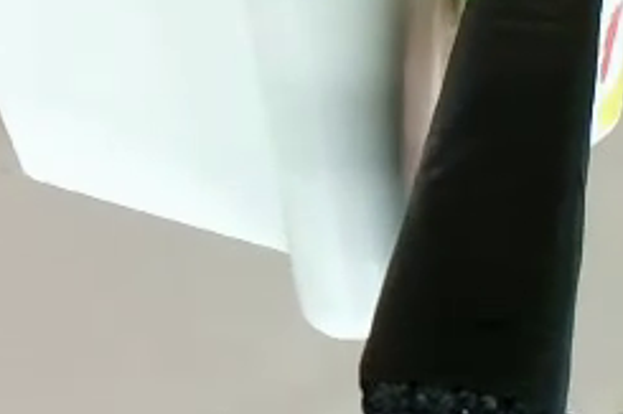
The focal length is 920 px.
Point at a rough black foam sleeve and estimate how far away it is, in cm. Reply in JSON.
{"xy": [464, 367], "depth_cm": 8.4}
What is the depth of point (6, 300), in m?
0.26
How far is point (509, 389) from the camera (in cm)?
8.3
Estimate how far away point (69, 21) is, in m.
0.18
